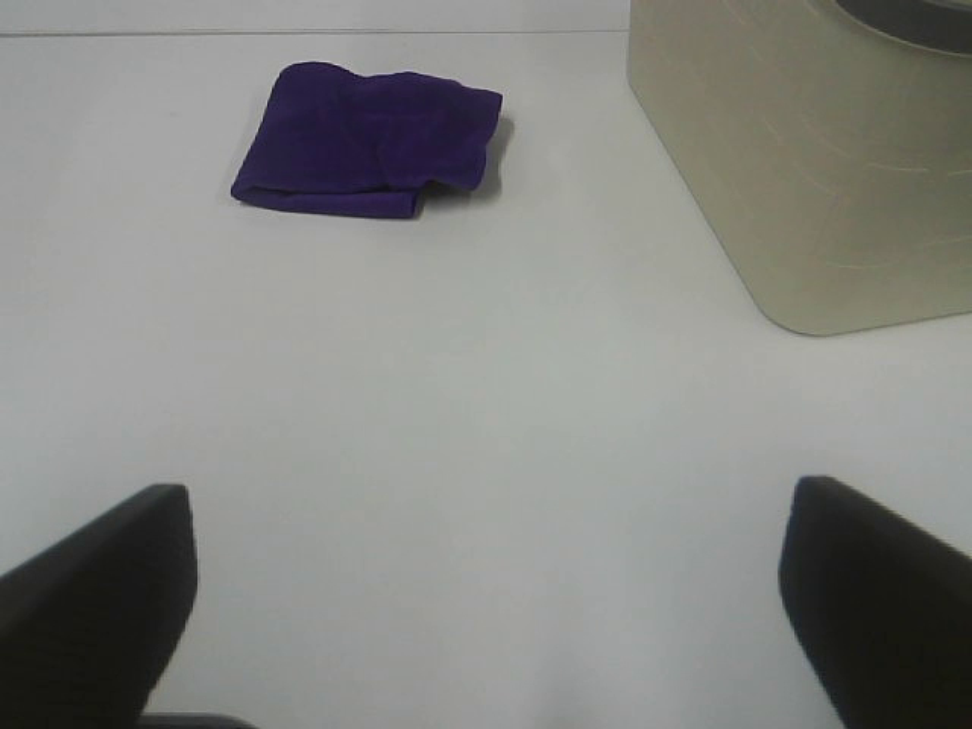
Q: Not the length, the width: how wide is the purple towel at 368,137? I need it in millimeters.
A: roughly 167 millimeters
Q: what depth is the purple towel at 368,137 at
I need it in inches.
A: roughly 21.4 inches
